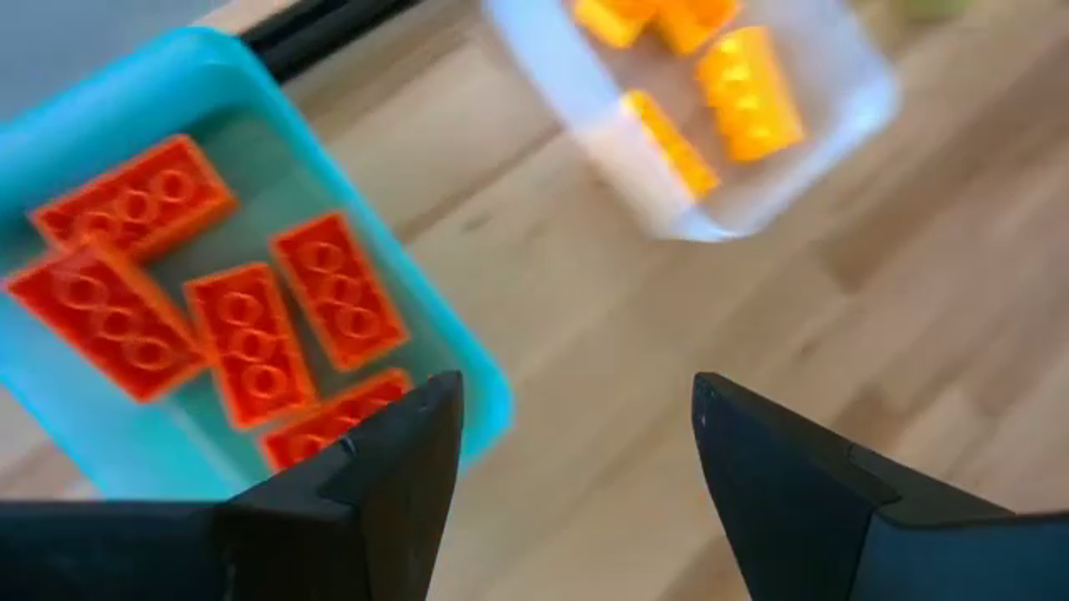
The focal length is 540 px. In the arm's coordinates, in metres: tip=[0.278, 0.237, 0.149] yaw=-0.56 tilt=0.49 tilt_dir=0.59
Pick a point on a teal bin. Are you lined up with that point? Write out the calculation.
Teal bin: at (451, 349)
Where the gripper would land: (507, 379)
Error right in the image ≈ -0.019 m
Error up in the image ≈ 0.012 m
Image right, in the arm's axes = (cos(yaw), sin(yaw)) = (cos(-0.56), sin(-0.56)) = (0.847, -0.531)
Image up, in the arm's axes = (-sin(yaw), cos(yaw)) = (0.531, 0.847)
Move = error right × image right + error up × image up = -0.019 × (0.847, -0.531) + 0.012 × (0.531, 0.847) = (-0.010, 0.020) m
Target = tip + move = (0.278, 0.237) + (-0.010, 0.020) = (0.268, 0.257) m
Length of the move = √((-0.010)² + 0.020²) = 0.022 m
Lined up (within 0.02 m)? 0.022 ≥ 0.02, so no
